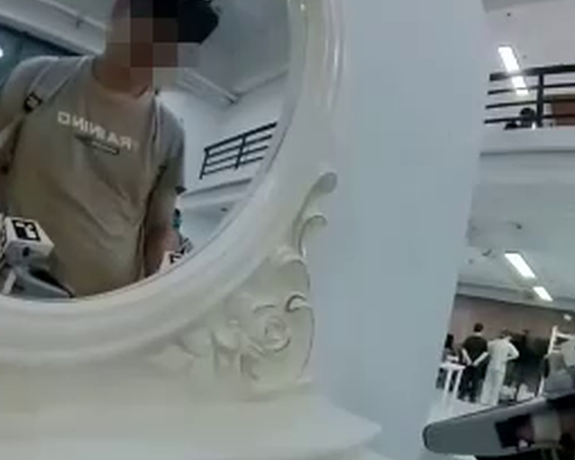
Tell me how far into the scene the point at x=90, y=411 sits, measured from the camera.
0.274 metres.
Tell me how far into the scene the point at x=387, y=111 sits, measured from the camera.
0.621 metres.
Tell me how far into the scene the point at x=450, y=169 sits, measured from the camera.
0.834 metres.
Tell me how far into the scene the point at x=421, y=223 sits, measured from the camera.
0.726 metres.
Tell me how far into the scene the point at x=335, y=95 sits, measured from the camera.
0.488 metres.
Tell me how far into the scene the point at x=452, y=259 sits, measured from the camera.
0.860 metres.
